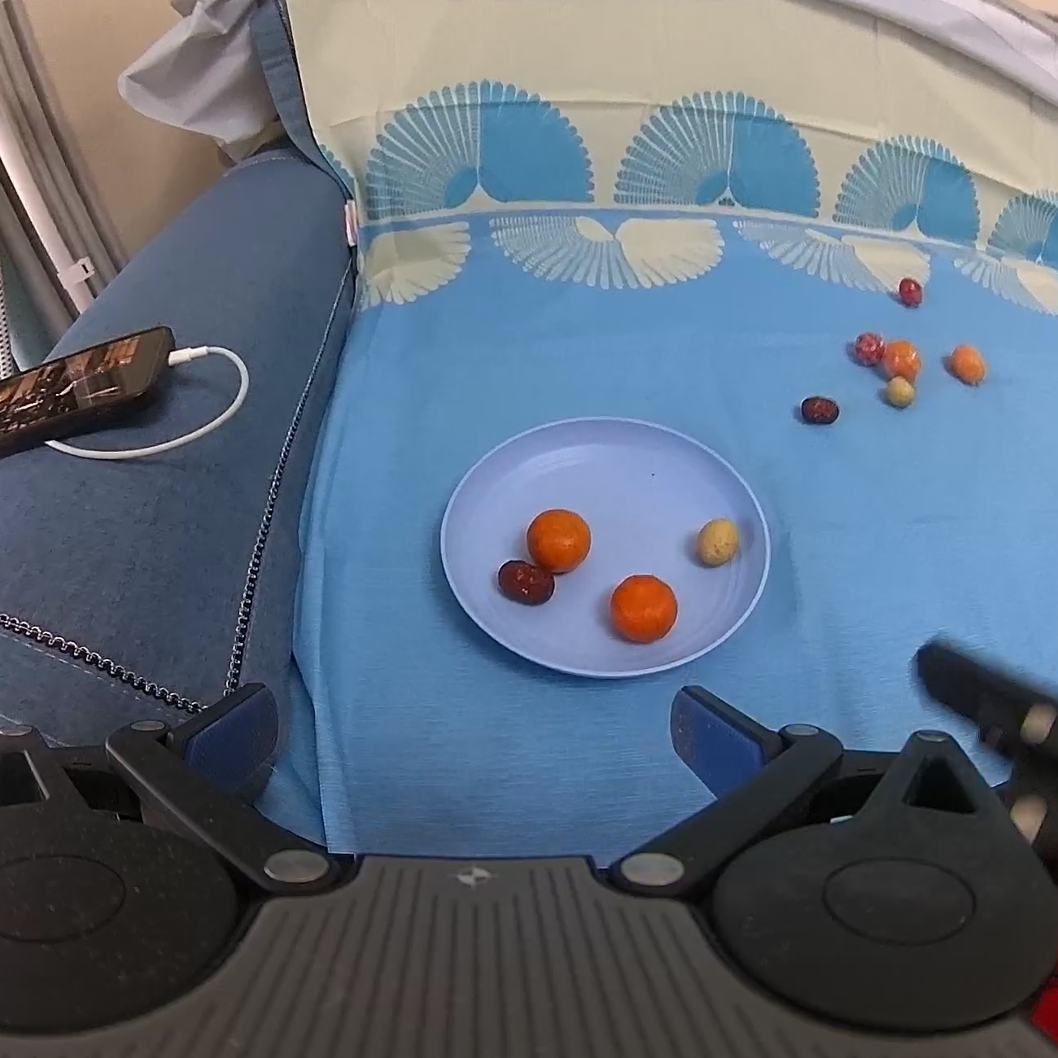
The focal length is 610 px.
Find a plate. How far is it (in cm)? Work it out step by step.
Location: (660, 455)
Edge pixels: (440, 548), (771, 548)
Size in pixels = 771 - 440 = 331 px
True size ≈ 20.0 cm
Depth = focal length * true size / size in pixels = 610 * 20.0 / 331 = 36.9 cm
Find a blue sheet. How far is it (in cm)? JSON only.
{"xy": [497, 343], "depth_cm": 53.4}
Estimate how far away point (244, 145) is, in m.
0.60
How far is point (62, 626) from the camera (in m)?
0.21
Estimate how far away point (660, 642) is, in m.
0.32
